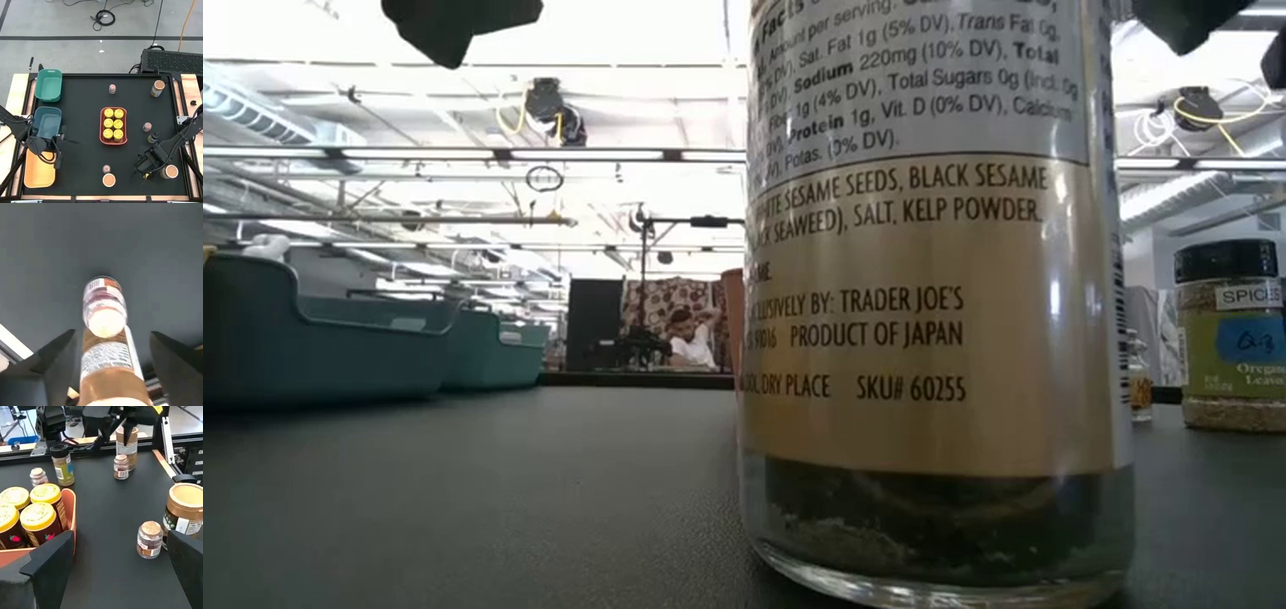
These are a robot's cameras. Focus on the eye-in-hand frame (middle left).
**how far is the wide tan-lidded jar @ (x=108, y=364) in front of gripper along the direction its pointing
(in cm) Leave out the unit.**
2

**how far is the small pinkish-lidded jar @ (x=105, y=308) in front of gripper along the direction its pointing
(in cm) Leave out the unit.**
5

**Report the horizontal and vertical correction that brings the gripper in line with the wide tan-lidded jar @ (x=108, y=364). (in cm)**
0 to the left, 4 down

